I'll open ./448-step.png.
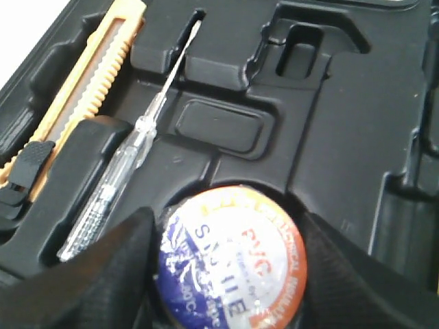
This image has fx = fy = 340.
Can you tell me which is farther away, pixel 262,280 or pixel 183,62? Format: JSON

{"value": "pixel 183,62"}

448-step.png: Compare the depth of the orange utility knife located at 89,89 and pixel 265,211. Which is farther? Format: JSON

{"value": "orange utility knife located at 89,89"}

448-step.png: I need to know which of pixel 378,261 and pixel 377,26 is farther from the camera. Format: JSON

{"value": "pixel 377,26"}

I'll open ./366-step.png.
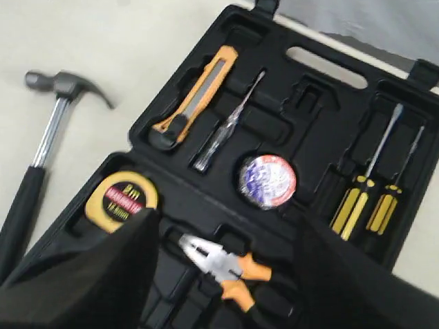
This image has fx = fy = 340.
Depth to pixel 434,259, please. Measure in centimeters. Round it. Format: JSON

{"value_cm": 31}

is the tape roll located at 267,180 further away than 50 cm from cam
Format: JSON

{"value": false}

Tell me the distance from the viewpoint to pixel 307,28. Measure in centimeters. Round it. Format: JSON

{"value_cm": 39}

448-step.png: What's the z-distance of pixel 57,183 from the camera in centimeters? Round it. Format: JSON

{"value_cm": 14}

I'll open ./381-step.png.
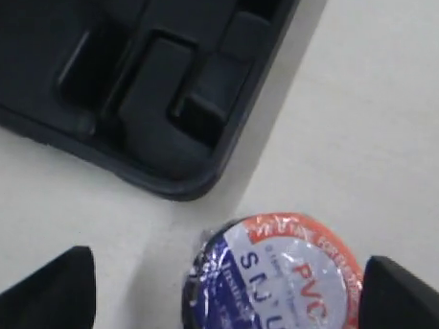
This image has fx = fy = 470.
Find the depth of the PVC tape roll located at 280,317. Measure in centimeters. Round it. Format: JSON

{"value_cm": 12}

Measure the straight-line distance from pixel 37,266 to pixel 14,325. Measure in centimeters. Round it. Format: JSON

{"value_cm": 7}

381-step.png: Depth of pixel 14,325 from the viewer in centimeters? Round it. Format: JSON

{"value_cm": 8}

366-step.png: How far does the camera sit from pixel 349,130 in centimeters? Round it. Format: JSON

{"value_cm": 33}

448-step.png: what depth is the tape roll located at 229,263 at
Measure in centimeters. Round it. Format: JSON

{"value_cm": 10}

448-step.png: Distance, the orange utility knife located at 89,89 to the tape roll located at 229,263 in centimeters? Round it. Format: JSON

{"value_cm": 11}

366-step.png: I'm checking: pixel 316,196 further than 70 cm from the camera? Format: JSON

{"value": false}

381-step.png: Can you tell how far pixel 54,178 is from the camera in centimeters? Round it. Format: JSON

{"value_cm": 16}

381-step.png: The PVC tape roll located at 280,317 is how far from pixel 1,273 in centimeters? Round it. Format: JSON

{"value_cm": 9}

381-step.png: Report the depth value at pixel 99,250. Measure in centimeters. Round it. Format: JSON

{"value_cm": 15}

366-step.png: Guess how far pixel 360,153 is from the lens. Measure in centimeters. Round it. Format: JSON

{"value_cm": 32}

